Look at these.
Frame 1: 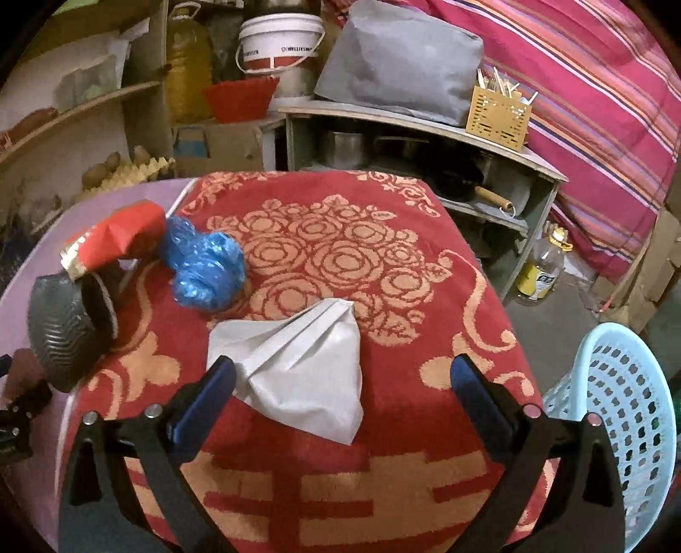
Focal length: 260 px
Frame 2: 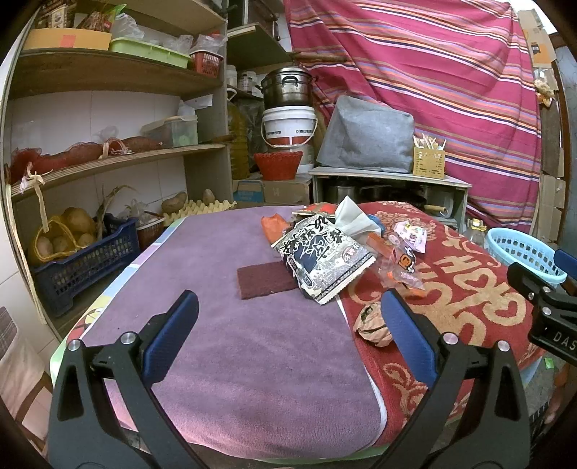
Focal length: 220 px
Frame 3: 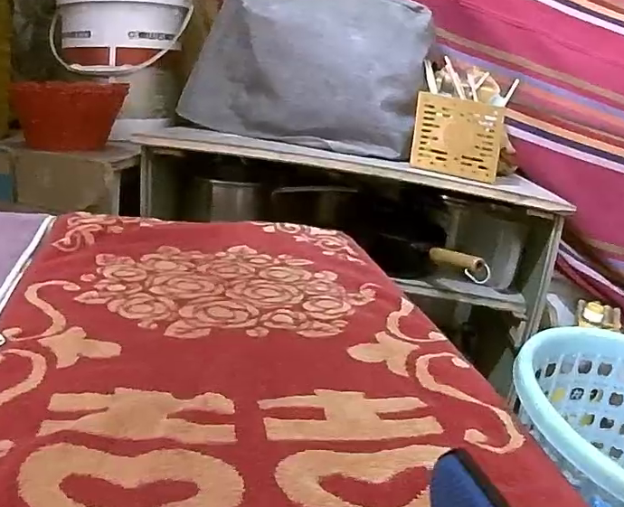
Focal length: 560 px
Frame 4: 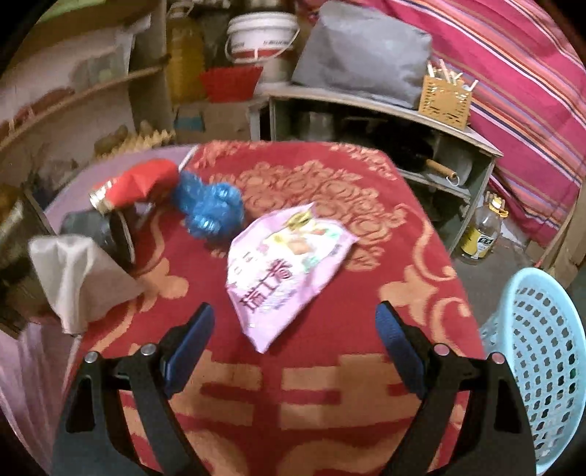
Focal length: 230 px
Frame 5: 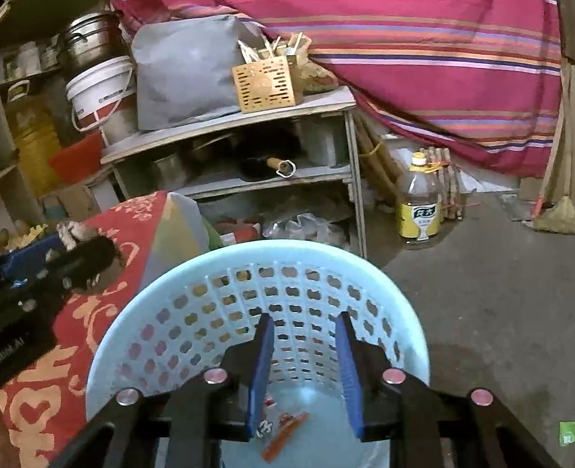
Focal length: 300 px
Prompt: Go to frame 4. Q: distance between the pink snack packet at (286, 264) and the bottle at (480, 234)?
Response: Somewhere around 995 mm.

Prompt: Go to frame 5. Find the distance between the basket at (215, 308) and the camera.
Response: I'd estimate 297 mm.

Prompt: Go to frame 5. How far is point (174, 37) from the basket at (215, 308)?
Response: Somewhere around 791 mm.

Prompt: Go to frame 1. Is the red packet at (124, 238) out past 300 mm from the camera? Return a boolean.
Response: false

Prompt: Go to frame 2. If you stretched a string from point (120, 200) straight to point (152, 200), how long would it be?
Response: Roughly 173 mm in a straight line.

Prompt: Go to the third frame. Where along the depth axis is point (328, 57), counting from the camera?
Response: It's about 949 mm away.

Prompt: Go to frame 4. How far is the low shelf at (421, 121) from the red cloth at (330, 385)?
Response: Somewhere around 642 mm.

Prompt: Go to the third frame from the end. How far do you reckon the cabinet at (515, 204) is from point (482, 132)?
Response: My estimate is 129 mm.

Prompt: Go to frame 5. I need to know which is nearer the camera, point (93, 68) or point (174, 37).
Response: That would be point (174, 37).

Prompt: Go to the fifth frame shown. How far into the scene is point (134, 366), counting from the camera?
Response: Around 218 mm.

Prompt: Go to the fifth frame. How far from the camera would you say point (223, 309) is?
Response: That's 301 mm.

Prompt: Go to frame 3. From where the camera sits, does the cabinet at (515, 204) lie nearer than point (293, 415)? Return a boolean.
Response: false

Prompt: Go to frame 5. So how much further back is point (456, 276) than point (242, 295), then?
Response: It's 536 mm farther away.

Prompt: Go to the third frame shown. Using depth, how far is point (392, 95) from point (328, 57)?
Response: Close to 129 mm.

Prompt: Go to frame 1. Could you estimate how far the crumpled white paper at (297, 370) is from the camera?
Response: 123 mm from the camera.

